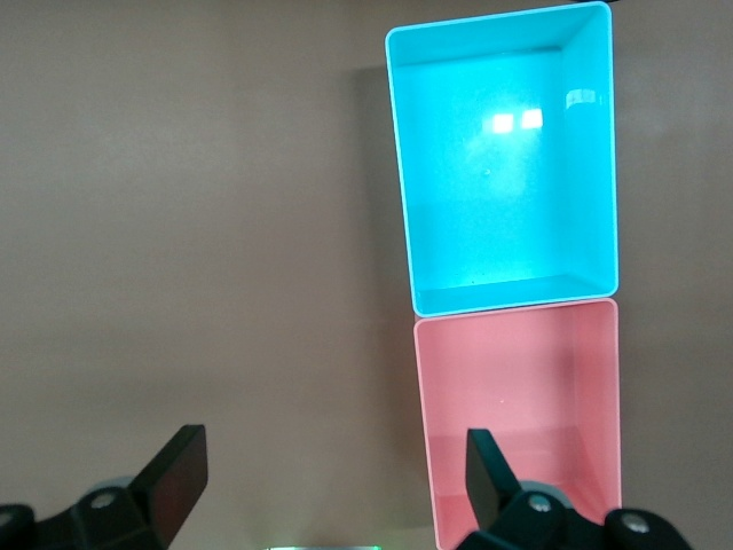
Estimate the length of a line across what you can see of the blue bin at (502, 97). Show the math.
Physical size: about 25.4 cm
Opposite edges: (400, 171), (614, 148)
Size in the image = sqrt((614 - 400)^2 + (171 - 148)^2) = 215 px
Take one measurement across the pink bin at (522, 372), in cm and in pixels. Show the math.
Physical size: about 25.8 cm
Opposite edges: (425, 435), (618, 415)
Size in the image = sqrt((618 - 425)^2 + (435 - 415)^2) = 194 px
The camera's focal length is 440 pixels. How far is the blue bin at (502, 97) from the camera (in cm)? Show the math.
Depth = focal length * physical size / size in the image = 440 * 25.4 / 215 = 52.0 cm
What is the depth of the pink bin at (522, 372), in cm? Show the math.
Depth = focal length * physical size / size in the image = 440 * 25.8 / 194 = 58.5 cm
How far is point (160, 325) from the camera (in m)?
0.629
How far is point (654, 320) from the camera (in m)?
0.619
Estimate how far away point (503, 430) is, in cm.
65.1
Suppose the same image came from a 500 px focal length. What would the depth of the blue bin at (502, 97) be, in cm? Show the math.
Depth = focal length * physical size / size in the image = 500 * 25.4 / 215 = 59.1 cm
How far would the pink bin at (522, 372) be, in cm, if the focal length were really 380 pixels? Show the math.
Depth = focal length * physical size / size in the image = 380 * 25.8 / 194 = 50.5 cm
